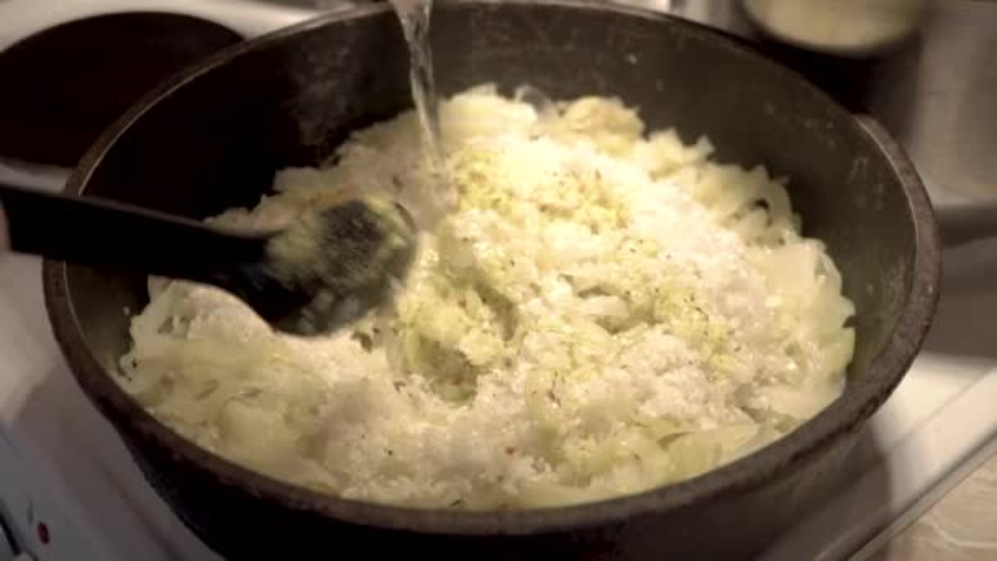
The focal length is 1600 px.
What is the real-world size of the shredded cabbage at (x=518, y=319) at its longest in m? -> Somewhere around 0.234 m.
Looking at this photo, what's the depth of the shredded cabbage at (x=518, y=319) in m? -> Roughly 0.525 m.
